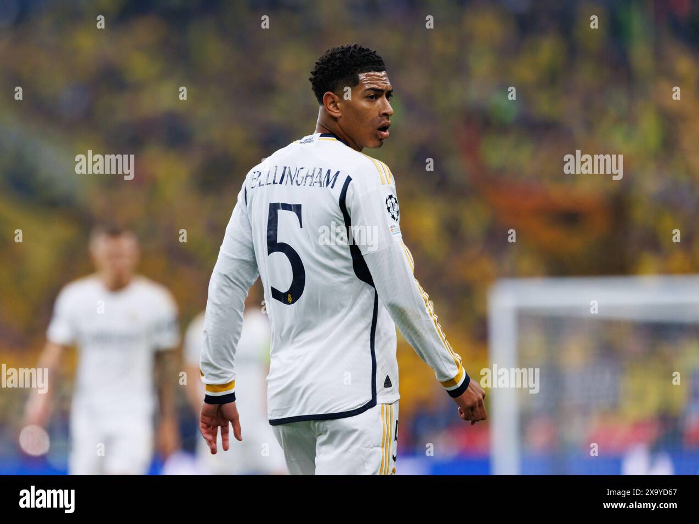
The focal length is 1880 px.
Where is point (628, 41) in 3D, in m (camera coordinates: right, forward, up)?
(4.31, 29.10, 3.41)

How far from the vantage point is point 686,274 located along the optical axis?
87.3ft

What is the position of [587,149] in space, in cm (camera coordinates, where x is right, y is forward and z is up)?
(358, 2825, 169)

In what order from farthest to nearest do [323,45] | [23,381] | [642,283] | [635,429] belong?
[323,45], [23,381], [642,283], [635,429]

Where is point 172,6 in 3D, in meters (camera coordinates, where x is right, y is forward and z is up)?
(-2.72, 28.92, 3.93)

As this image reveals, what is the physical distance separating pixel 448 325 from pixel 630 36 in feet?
20.7

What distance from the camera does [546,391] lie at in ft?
47.7

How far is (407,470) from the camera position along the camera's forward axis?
62.0ft

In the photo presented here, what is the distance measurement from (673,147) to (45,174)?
30.4 ft

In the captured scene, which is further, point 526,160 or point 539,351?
point 526,160

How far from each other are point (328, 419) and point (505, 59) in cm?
2351

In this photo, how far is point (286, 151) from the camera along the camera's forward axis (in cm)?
606

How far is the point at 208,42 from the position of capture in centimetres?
2859

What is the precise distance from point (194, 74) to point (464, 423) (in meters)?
8.48

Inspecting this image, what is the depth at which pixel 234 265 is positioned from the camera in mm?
6207

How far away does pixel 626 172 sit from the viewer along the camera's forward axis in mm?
27675

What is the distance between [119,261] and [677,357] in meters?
4.12

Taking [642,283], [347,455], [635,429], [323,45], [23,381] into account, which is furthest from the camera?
[323,45]

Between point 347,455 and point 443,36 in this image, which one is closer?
point 347,455

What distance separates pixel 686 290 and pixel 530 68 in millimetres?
14637

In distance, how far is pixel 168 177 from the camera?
88.9ft

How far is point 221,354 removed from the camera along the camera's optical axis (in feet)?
20.5

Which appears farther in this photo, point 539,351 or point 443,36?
point 443,36
